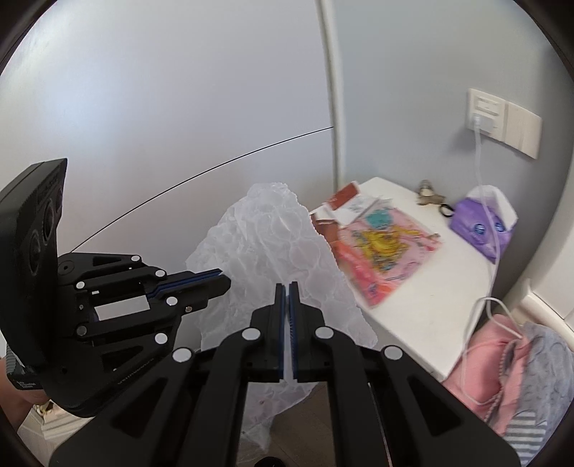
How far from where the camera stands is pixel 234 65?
0.316 m

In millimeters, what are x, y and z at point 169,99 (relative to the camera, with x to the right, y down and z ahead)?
(-201, -239, 281)

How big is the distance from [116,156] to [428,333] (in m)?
0.527

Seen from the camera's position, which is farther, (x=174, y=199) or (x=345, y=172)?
(x=345, y=172)

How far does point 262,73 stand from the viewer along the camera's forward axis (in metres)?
0.355

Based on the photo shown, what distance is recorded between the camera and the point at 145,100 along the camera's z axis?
25.5 centimetres

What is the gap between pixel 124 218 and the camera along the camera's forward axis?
326 millimetres

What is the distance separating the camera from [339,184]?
590 mm

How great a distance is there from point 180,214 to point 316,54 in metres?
0.475

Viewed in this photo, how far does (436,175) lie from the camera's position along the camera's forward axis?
371 millimetres

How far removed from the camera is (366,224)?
0.357 metres

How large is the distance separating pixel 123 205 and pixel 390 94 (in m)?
0.567

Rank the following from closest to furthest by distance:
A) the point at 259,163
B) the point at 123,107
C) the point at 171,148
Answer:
1. the point at 123,107
2. the point at 171,148
3. the point at 259,163

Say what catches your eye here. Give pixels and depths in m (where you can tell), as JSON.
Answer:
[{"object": "purple tissue pack", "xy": [481, 226]}, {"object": "pink picture book", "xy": [387, 244], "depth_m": 0.313}, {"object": "wall socket", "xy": [484, 111]}, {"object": "white cable", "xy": [478, 159]}, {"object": "white nightstand", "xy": [431, 323], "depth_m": 0.217}]

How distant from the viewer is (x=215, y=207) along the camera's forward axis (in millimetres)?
443

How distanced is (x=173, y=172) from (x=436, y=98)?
1.692 ft

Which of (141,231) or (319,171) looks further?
(319,171)

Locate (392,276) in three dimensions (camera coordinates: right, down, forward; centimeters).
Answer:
(14.4, 5.1, 27.3)
